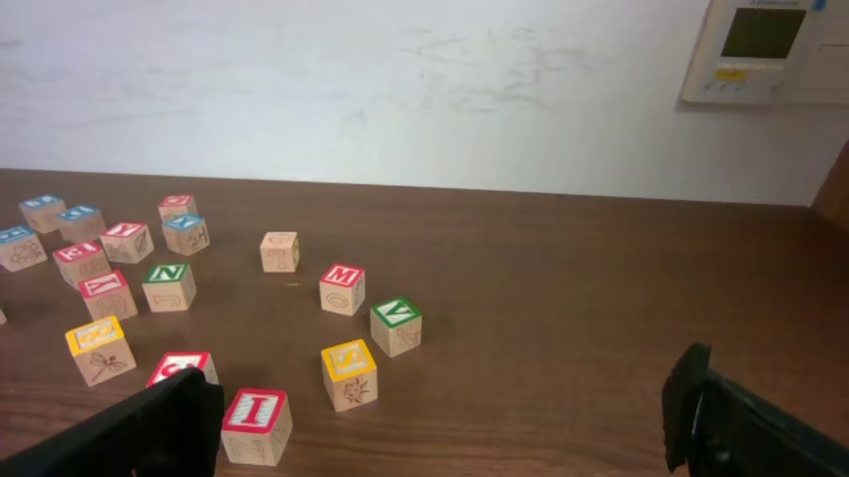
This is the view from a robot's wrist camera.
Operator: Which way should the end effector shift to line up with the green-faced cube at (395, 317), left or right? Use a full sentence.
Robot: The green-faced cube at (395, 317) is positioned to the gripper's left.
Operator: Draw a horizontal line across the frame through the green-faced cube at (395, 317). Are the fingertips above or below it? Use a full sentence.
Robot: The fingertips appear below the green-faced cube at (395, 317) in the frame.
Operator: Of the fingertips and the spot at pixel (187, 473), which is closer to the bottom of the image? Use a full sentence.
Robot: The spot at pixel (187, 473) is closer to the bottom edge than the fingertips.
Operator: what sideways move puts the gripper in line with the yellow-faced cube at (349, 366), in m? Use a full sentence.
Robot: Compared with the fingertips, the yellow-faced cube at (349, 366) sits off to the side by 0.048 meters left.
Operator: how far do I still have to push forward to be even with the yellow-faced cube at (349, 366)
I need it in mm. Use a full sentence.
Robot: The gripper's remaining advance to be level with the yellow-faced cube at (349, 366) is 151 millimeters.
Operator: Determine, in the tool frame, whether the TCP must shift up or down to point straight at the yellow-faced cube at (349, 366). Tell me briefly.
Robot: It's down in the gripper's frame.
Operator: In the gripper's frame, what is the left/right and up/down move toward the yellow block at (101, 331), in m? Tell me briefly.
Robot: The gripper should go 0.227 meters left and 0.115 meters down.
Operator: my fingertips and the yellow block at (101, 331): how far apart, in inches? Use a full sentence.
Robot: The yellow block at (101, 331) is located 12.1 inches from the end effector's fingertips.
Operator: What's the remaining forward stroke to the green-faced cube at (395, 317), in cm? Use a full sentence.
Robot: The axial distance from the jaws to the green-faced cube at (395, 317) is 20.2 centimeters.
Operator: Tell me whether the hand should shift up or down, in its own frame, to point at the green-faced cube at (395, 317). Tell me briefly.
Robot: Shift down.
